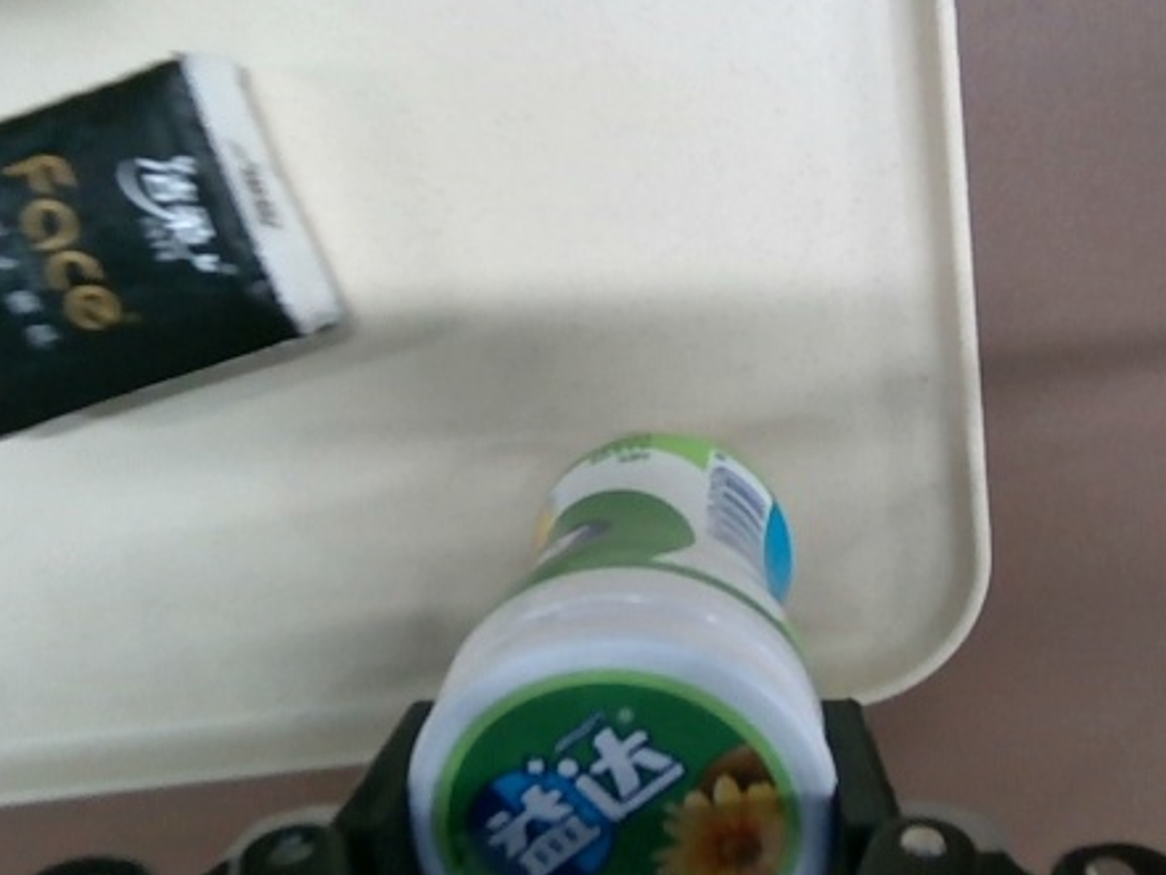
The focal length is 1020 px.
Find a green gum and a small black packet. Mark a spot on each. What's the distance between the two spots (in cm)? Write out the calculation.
Green gum: at (627, 799), depth ≈ 12.6 cm
Small black packet: at (88, 281), depth ≈ 18.2 cm
Offset in the image plane ≈ 12.4 cm
Depth offset = 18.2 − 12.6 = 5.6 cm
Distance = √(offset in the image plane² + depth offset²) = √(12.4² + 5.6²) = 13.6 cm
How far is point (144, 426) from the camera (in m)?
0.219
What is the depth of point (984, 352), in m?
0.218
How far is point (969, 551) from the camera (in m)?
0.226
